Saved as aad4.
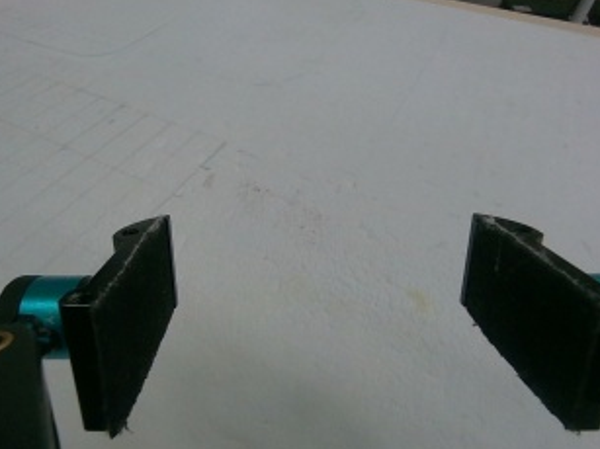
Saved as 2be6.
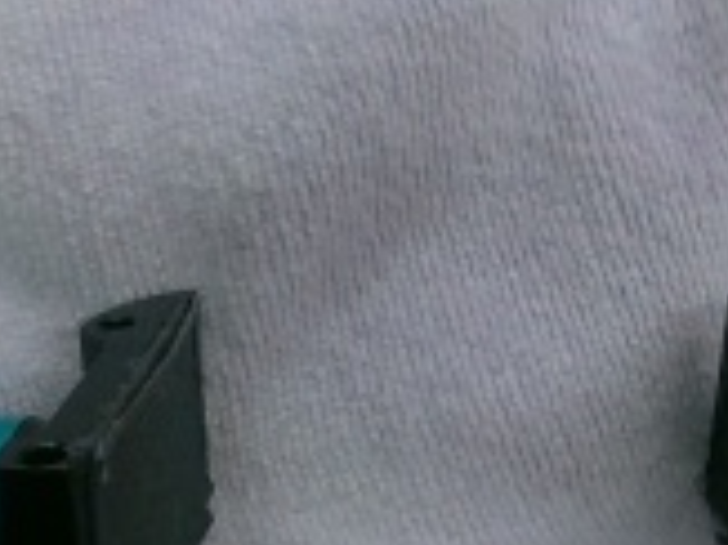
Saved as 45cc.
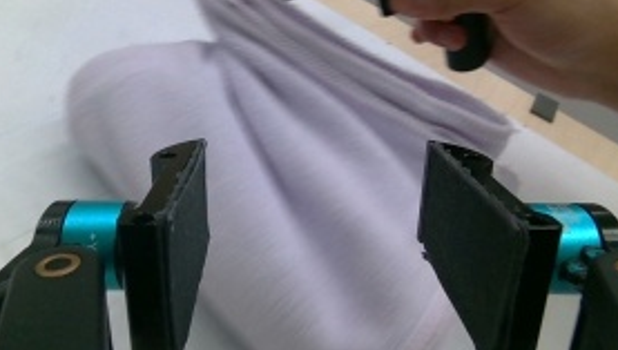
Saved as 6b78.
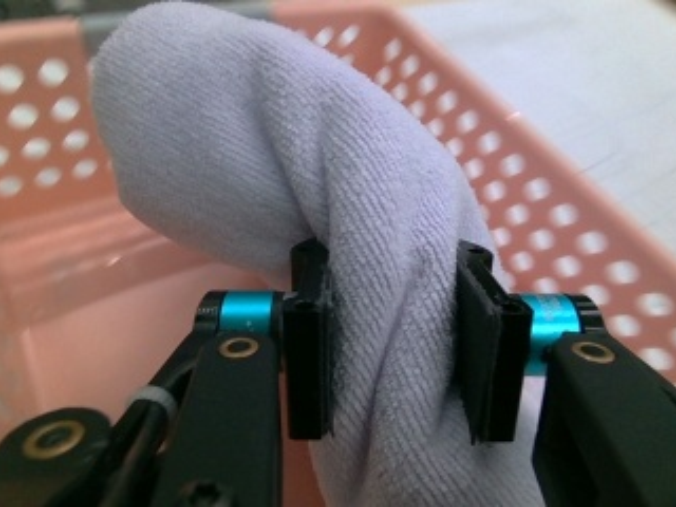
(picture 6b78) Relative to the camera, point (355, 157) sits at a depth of 4 inches.
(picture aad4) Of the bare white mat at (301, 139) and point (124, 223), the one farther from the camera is the bare white mat at (301, 139).
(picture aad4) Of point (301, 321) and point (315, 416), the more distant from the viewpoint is point (301, 321).
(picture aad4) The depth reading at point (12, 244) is 7 inches.
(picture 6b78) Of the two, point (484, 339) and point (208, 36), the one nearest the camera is point (484, 339).
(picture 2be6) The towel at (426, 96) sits 5 inches from the camera.
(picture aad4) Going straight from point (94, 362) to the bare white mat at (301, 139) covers 8 inches.
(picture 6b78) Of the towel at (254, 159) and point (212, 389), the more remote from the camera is the towel at (254, 159).
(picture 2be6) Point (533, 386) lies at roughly 4 inches from the camera.
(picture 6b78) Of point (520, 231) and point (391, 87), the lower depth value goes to point (520, 231).
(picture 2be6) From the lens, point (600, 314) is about 5 inches away.
